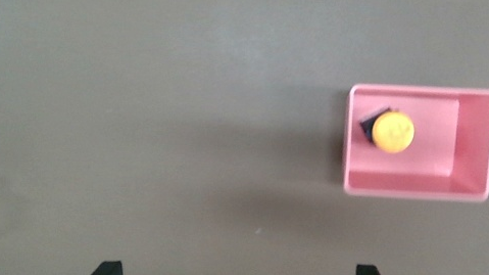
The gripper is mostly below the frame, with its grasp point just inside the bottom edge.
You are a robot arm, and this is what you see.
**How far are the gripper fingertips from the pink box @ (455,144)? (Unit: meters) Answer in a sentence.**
The Euclidean distance from the gripper fingertips to the pink box @ (455,144) is 0.373 meters.

